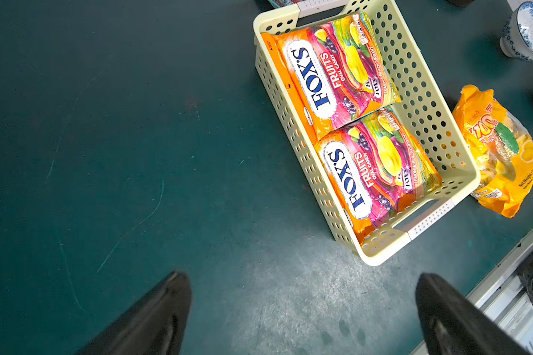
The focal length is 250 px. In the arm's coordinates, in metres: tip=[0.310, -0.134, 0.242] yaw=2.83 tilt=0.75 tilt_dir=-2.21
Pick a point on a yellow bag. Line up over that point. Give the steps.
Yellow bag: pixel (509, 157)
Where the gripper would land: (250, 234)
Offset right in the image ~ 0.393 m
Offset up in the image ~ 0.104 m
Image right, in the arm's axes = (cos(yaw), sin(yaw)) = (cos(2.83), sin(2.83)) = (-0.952, 0.307)
Image up, in the arm's axes = (-sin(yaw), cos(yaw)) = (-0.307, -0.952)
Move = offset right * image right + offset up * image up = 0.393 * (-0.952, 0.307) + 0.104 * (-0.307, -0.952) = (-0.406, 0.022) m
Goal = tip + move = (0.310, -0.134) + (-0.406, 0.022) = (-0.096, -0.112) m
Distance to move = sqrt((-0.406)**2 + 0.022**2) = 0.407 m
Already lined up (within 0.02 m)? 0.407 >= 0.02, so no
